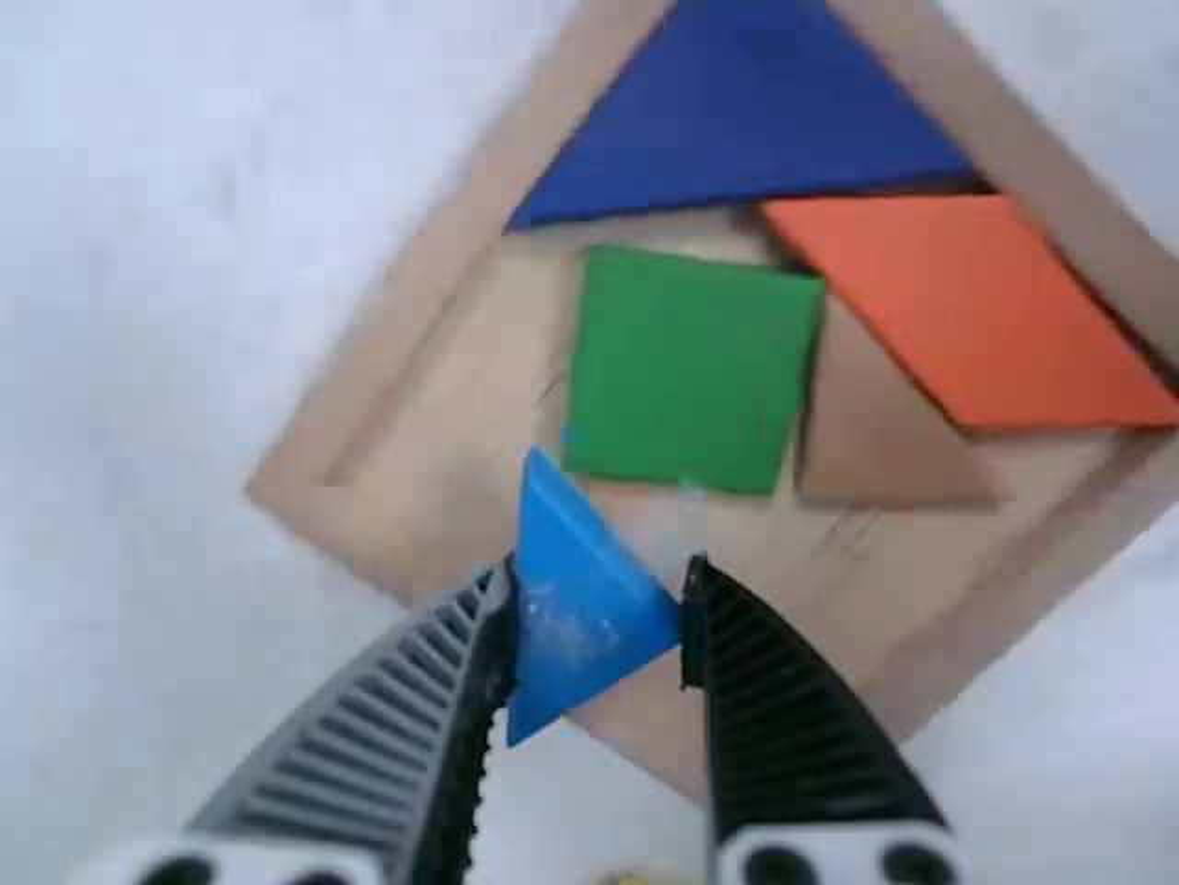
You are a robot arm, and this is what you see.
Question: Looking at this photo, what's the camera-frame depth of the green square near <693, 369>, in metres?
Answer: Roughly 0.131 m

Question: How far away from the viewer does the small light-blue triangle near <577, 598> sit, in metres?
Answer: Roughly 0.114 m

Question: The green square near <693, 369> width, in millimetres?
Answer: Roughly 39 mm

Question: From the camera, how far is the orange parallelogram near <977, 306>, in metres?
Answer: Roughly 0.126 m

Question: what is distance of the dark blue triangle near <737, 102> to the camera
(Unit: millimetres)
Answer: Roughly 117 mm

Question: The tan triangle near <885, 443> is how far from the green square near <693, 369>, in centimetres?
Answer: Roughly 3.5 cm

